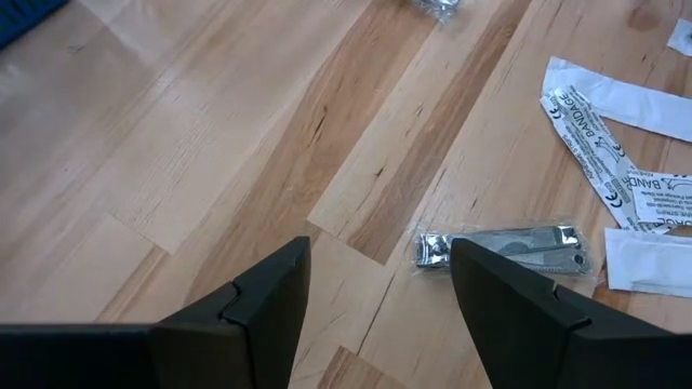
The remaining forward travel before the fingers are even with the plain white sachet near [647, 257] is 4.6 cm.
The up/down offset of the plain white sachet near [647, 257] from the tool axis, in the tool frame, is 2.6 cm down.
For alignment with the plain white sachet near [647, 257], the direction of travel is right.
